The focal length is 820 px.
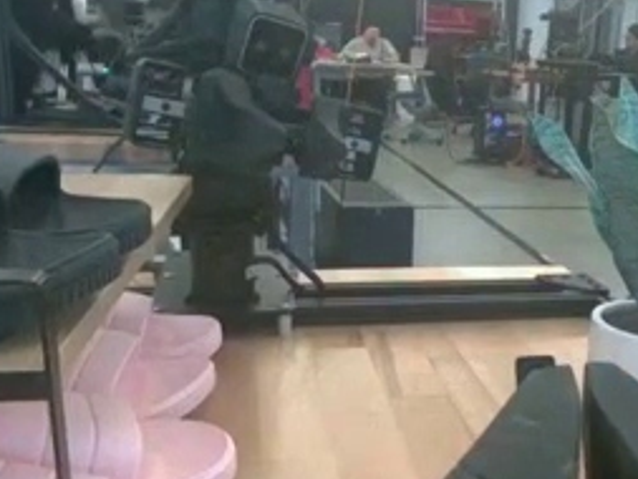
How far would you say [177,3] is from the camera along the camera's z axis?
2.113 ft

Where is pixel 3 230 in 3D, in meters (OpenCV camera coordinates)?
(-0.124, -0.003, 0.359)

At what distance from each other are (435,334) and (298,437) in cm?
24.0

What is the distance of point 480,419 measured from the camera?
1.872 ft

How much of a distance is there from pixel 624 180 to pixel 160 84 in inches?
12.63

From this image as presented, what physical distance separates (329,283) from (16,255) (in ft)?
1.827

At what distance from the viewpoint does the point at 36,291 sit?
0.965 ft

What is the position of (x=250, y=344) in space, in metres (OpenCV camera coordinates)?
(-0.055, 0.091, 0.726)

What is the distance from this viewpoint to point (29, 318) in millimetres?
302

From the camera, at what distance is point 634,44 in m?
4.665

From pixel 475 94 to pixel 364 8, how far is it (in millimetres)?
807

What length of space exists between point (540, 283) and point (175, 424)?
1.692ft

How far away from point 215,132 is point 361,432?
227mm

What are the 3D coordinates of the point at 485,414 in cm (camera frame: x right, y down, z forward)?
(12.2, 12.8, 58.0)

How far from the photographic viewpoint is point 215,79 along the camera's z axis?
0.576m

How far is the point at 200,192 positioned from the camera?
2.439ft

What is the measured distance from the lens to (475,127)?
4859 mm

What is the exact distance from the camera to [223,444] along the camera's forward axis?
19.07 inches
